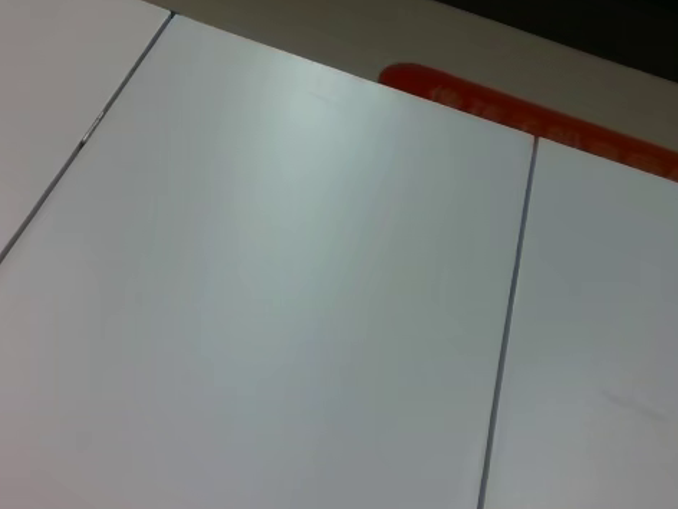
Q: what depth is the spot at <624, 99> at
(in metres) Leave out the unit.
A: 2.284
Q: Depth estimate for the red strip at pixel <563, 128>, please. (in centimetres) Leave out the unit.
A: 214.7
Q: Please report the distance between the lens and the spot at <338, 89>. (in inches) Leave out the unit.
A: 34.5
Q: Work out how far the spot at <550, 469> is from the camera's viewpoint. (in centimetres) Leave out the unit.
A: 64.2
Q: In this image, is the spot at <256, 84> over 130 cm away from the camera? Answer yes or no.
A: no
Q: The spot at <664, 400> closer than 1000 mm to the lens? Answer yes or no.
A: yes
